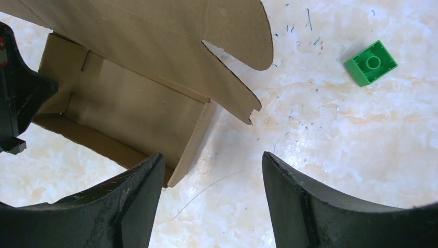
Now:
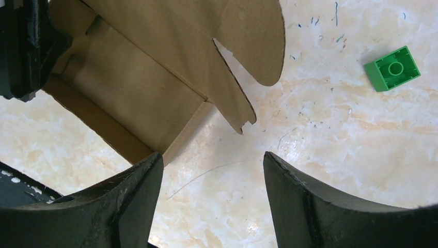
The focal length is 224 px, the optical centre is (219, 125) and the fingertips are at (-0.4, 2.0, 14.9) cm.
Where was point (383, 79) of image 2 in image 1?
[363, 74]
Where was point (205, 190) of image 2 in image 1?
[209, 206]
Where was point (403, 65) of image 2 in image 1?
[379, 58]
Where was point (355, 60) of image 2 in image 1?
[334, 59]
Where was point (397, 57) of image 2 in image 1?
[373, 51]
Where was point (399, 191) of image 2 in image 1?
[400, 181]
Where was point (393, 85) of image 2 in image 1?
[373, 78]
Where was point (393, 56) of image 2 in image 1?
[369, 51]
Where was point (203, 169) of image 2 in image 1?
[204, 184]
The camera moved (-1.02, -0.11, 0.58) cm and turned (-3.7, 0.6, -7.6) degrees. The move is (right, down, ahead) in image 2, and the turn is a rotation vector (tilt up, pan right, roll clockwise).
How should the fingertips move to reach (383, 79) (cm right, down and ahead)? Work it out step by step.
Same point in image 1: (363, 74)
Lens distortion: small
With the camera's turn undone = (363, 74) rotated by (3.7, -0.6, 7.6) degrees = (368, 79)
Shift in x = 368 - 383 = -15 px
Pixels from centre = 368 - 219 = 149 px
Depth = (focal length * move right - pixels from centre * move ahead) / shift = (224 * (-1.02) - 149 * 0.58) / (-15) = (-228.48 - 86.42) / (-15) = -314.9 / (-15) = 21.0 cm
Right of the camera ≈ 15.7 cm
Down from the camera ≈ -4.3 cm
From the fingertips = (right, down, depth) - fingertips = (15.7, -4.3, 21.0) - (-0.4, 2.0, 14.9) = (16.1, -6.3, 6.1) cm
Would closing now pinch that exact spot? no
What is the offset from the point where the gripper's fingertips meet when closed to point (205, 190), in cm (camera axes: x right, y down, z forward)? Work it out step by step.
Same point in image 1: (209, 206)
Lens distortion: small
With the camera's turn undone = (209, 206) rotated by (3.7, -0.6, 7.6) degrees = (197, 188)
Shift in x = 197 - 205 = -8 px, too small to triangulate
Estimated depth ≈ 26.2 cm
Right of the camera = (x - centre x) * depth / focal length = (205 - 219) * 26.2 / 224 = -1.6 cm
Down from the camera = (y - centre y) * depth / focal length = (190 - 125) * 26.2 / 224 = 7.6 cm
From the fingertips = (right, down, depth) - fingertips = (-1.6, 7.6, 26.2) - (-0.4, 2.0, 14.9) = (-1.2, 5.6, 11.3) cm
Would closing now pinch that exact spot? no
